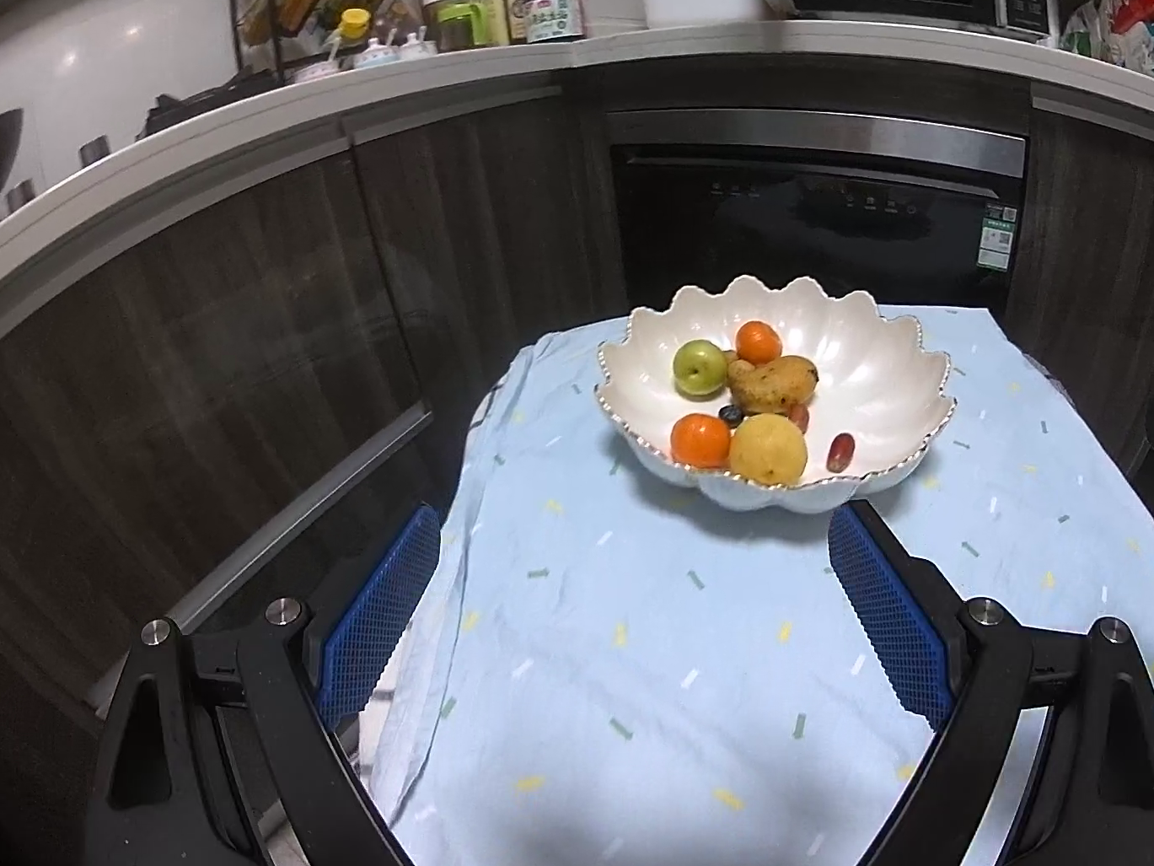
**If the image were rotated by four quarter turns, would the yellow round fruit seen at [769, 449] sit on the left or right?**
Right.

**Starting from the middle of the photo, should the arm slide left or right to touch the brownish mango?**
Right.

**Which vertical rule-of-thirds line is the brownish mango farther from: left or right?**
Left.

